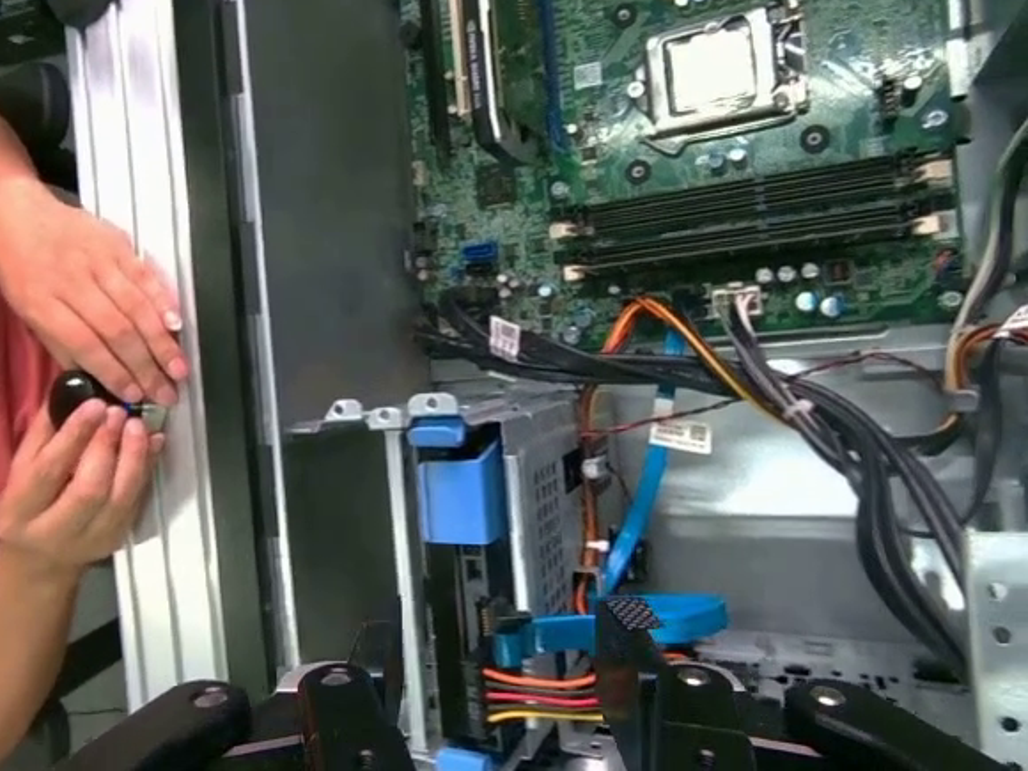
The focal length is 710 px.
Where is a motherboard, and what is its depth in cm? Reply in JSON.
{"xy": [695, 114], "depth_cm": 31.5}
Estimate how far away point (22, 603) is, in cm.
52.2
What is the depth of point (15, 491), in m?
0.45
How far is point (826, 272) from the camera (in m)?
0.29
